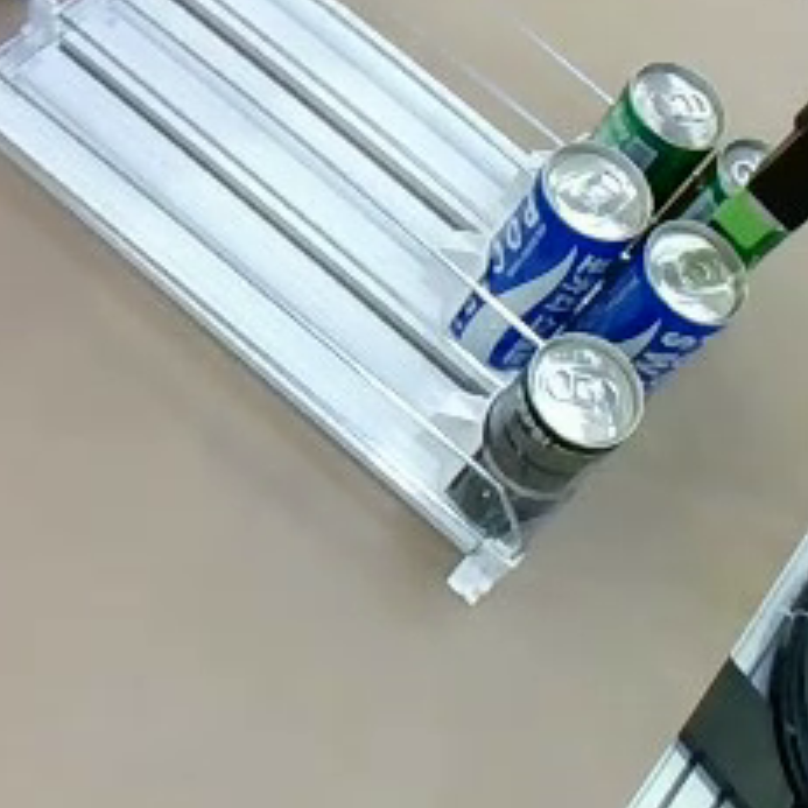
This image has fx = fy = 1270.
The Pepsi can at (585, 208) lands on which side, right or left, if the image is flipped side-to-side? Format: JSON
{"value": "left"}
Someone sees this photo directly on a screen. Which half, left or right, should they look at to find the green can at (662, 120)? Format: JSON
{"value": "right"}
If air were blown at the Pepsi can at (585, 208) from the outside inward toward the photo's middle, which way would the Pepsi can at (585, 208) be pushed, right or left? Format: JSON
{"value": "left"}
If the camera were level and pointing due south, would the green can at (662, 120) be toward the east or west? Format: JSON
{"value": "west"}
